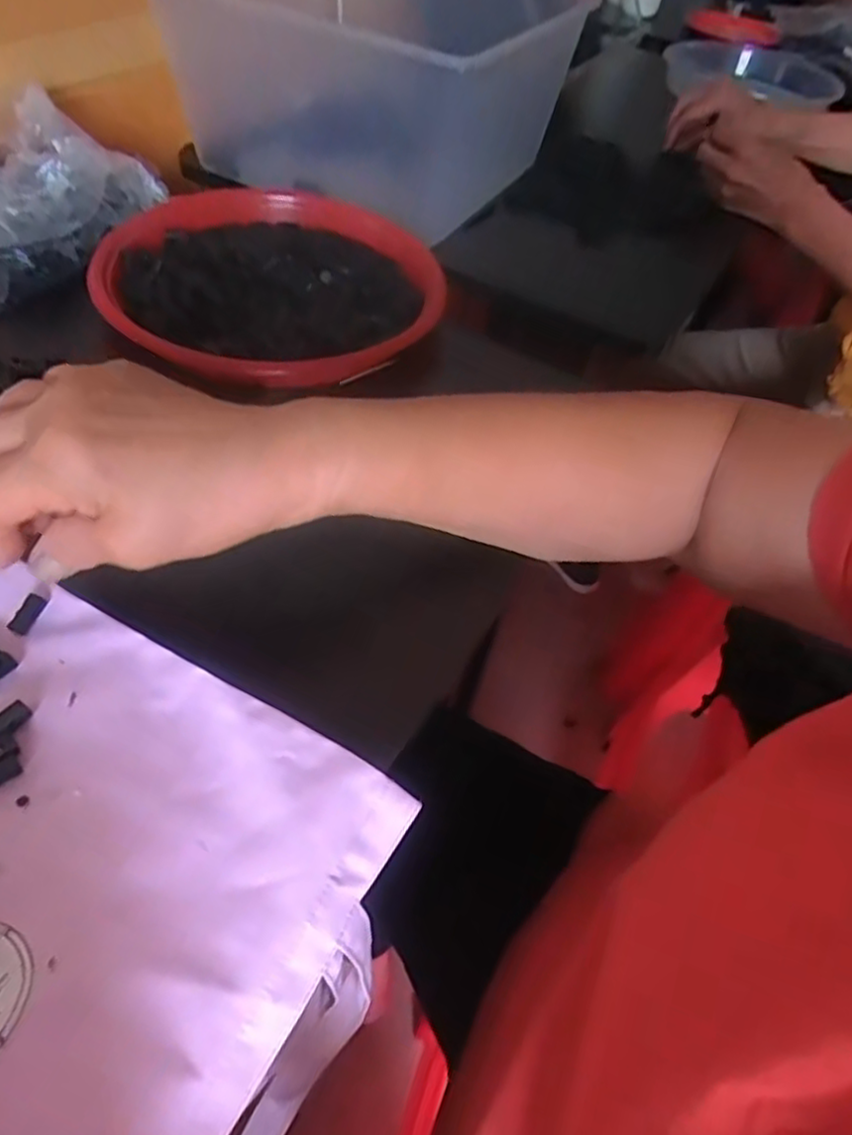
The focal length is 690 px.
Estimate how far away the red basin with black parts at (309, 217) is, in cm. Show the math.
Edges: (86, 275), (447, 300)
Physical size ≈ 25.9 cm
Size in the image = sqrt((447 - 86)^2 + (300 - 275)^2) = 362 px
Distance = focal length * physical size / size in the image = 690 * 25.9 / 362 = 49.4 cm
